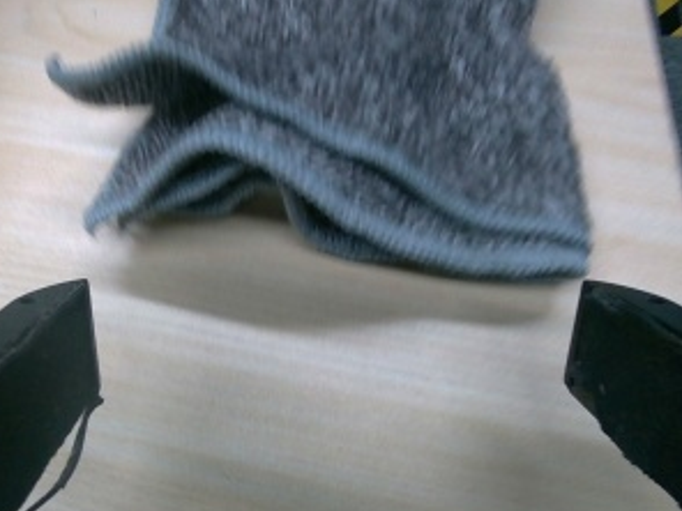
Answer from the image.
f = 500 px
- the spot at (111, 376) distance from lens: 0.114 metres
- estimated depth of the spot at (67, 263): 0.128 metres
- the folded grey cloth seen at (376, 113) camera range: 0.115 metres
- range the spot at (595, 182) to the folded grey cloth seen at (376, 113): 0.073 metres
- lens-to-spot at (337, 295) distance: 0.127 metres
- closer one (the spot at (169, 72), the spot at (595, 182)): the spot at (169, 72)
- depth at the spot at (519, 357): 0.122 metres
